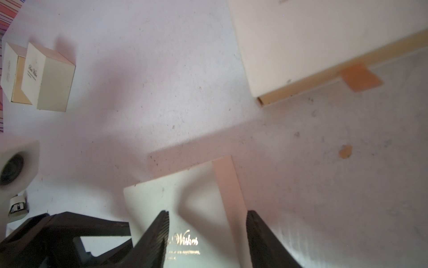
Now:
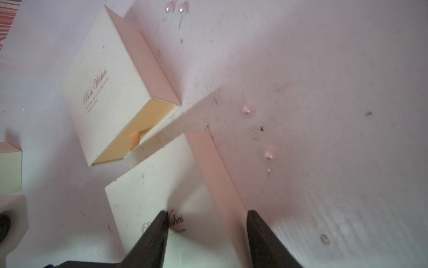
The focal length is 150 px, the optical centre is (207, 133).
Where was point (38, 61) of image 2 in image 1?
out of view
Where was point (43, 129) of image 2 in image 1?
[115, 45]
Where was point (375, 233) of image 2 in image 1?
out of view
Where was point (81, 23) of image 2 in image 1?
out of view
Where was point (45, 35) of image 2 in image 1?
out of view
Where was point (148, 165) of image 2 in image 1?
moved
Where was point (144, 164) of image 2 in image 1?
moved
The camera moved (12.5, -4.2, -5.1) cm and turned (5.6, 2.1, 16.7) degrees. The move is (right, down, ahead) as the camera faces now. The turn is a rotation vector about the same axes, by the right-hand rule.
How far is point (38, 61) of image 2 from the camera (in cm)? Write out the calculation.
In image 1: out of view, so can't triangulate
Estimated depth: about 26.0 cm
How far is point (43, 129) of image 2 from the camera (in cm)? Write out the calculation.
In image 1: (115, 45)
Lens distortion: small, but non-square pixels can throw off triangulation
Estimated depth: about 25.3 cm
